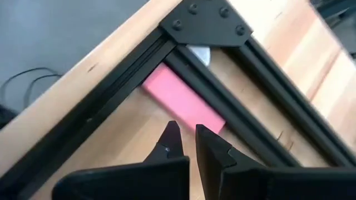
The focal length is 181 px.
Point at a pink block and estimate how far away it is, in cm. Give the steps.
Position in the image: (183, 105)
Edges: (173, 115), (194, 92)
Apparent size = sqrt((194 - 173)^2 + (115 - 92)^2) = 31 px
Physical size: about 2.6 cm
Depth = focal length * physical size / apparent size = 181 * 2.6 / 31 = 15.2 cm
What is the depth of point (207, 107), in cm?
15.3
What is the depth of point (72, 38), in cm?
83.6
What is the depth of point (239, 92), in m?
0.178
